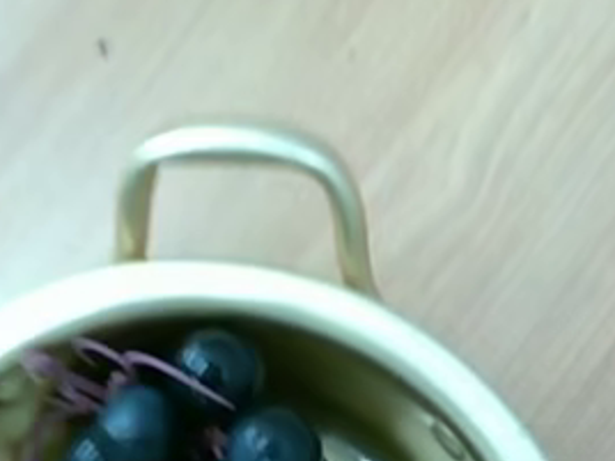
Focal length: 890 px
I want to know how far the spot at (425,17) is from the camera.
290mm.
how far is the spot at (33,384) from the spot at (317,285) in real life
69mm.
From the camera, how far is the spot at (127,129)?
280mm.
